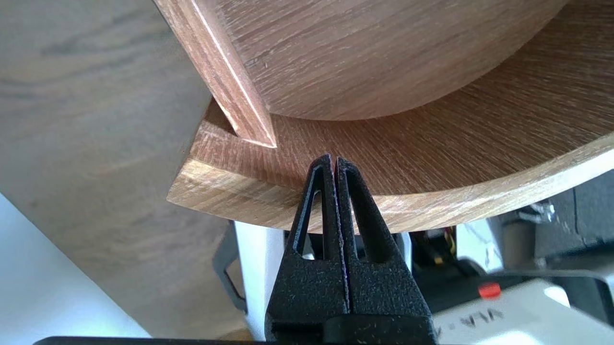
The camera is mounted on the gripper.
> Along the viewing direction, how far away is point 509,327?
Approx. 0.252 m.
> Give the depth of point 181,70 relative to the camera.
Approx. 0.636 m.
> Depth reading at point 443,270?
Approx. 0.394 m.
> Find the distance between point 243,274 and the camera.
Approx. 0.578 m.
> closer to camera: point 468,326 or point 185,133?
Point 468,326.
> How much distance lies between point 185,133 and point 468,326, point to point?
Approx. 0.624 m.
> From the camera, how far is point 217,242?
Approx. 0.811 m.
